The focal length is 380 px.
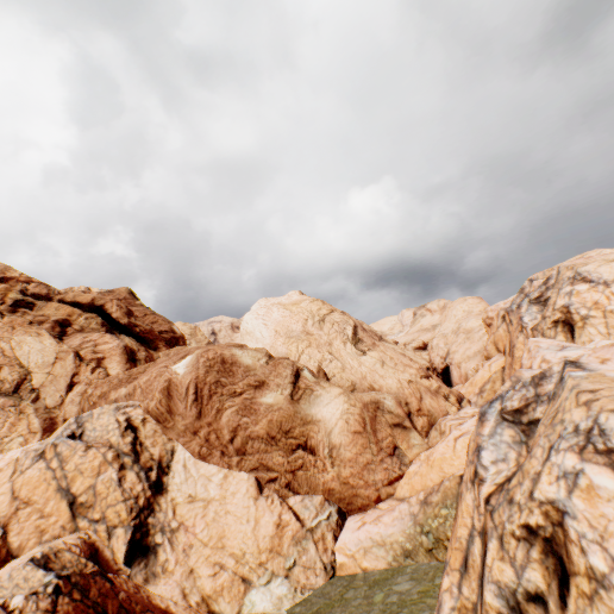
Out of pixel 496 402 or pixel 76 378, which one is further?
pixel 76 378

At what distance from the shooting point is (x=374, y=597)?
16.8 metres

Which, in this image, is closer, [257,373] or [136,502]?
[136,502]

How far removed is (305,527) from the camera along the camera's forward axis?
21537mm

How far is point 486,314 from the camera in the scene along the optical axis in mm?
60039

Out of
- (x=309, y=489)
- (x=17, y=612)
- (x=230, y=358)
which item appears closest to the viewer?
(x=17, y=612)

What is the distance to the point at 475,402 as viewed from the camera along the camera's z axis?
45473 millimetres

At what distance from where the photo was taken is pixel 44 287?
40.2 m

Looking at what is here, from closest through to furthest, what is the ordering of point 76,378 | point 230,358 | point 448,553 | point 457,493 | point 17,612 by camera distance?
1. point 17,612
2. point 448,553
3. point 457,493
4. point 230,358
5. point 76,378

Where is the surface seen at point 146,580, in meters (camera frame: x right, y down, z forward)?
(-7.60, 12.94, 19.31)

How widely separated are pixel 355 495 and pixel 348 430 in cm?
377

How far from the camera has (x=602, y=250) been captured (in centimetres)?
4448

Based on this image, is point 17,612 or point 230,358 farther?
point 230,358

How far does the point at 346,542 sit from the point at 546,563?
14667 mm

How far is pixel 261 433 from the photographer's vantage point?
24.7 m

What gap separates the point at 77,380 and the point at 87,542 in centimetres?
1749

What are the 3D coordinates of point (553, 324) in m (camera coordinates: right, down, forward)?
(19.77, 1.33, 30.36)

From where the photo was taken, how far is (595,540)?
298 inches

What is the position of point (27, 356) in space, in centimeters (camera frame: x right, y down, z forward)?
(-2296, 399, 3211)

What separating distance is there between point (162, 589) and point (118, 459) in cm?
711

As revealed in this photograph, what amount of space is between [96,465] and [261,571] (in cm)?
1048

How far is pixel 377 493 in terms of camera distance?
2452cm

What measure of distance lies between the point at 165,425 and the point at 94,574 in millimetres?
12104
